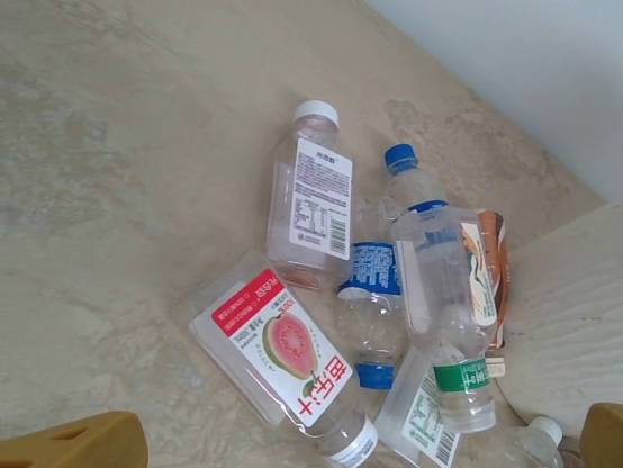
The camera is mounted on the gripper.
### For moving the blue-capped bottle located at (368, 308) to the white label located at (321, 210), state the direction in the image: up or down.
up

### To back the gripper away from the white label along the image's horizontal axis, should it move left or right?
right

### Would moving the gripper ahead by 10 cm leave its fingertips short of the blue-capped bottle?
yes

